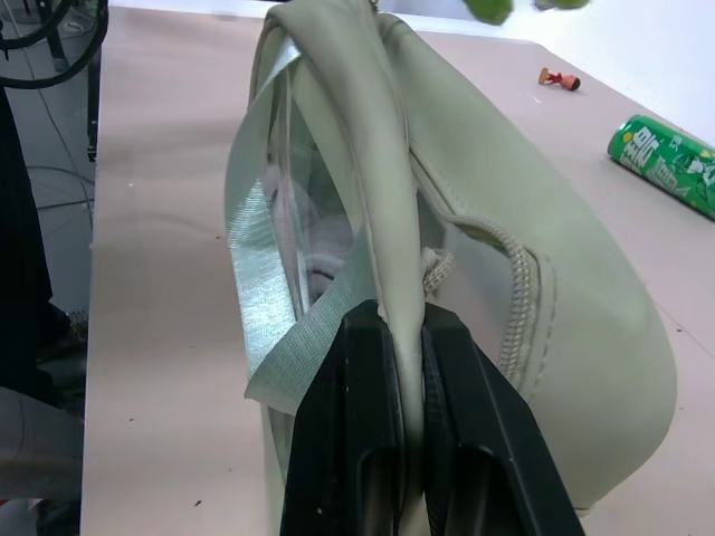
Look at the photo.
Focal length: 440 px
Prompt: Could you check if pixel (115, 421) is closer to the camera than 100 millimeters? Reply YES or NO.
Response: NO

Prompt: Which is the far one, pixel (311, 56) or pixel (129, 160)?
Response: pixel (129, 160)

Prompt: Judging from the image, how far is pixel (115, 421) from pixel (36, 489) (mm)? Leave out the unit.
Response: 378

Prompt: Pixel (36, 489) — depth (mm)? Leave out the unit.
Response: 461

